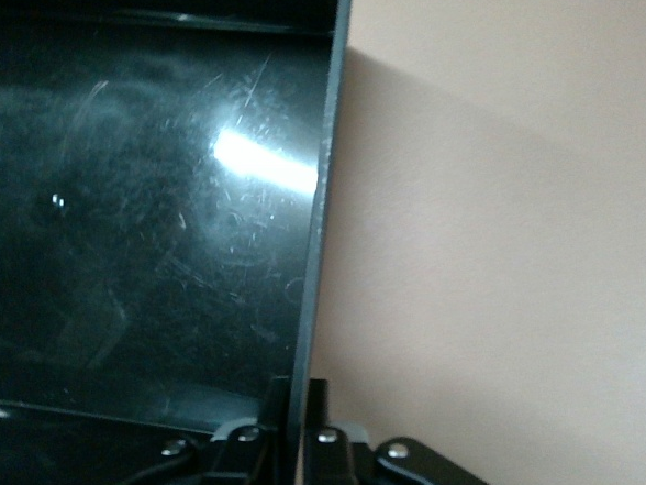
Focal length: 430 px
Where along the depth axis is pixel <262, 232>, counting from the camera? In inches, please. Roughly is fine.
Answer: The depth is 8 in.
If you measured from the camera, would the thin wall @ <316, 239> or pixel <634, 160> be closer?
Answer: The thin wall @ <316, 239> is in front.
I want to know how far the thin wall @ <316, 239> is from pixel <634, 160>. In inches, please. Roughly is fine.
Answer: Somewhere around 8 in.
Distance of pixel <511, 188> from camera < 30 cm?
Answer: yes
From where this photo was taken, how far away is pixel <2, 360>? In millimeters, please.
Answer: Its depth is about 208 mm.
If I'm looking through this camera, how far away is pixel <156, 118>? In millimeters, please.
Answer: Approximately 218 mm.
